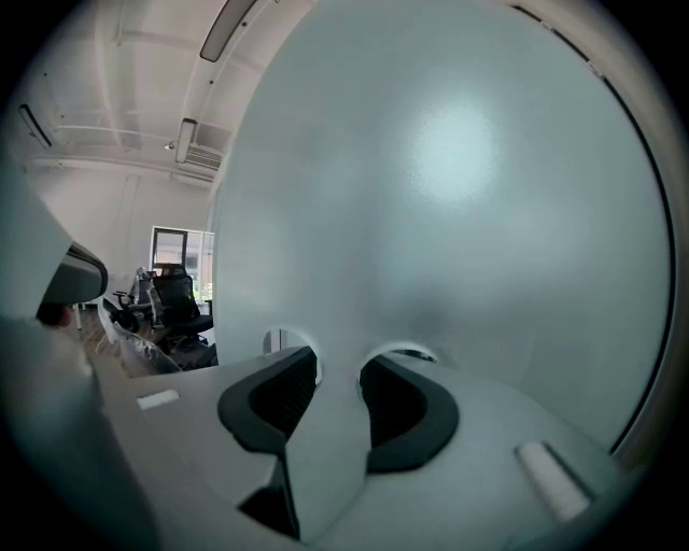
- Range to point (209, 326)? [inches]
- About 48.9 inches from the camera.
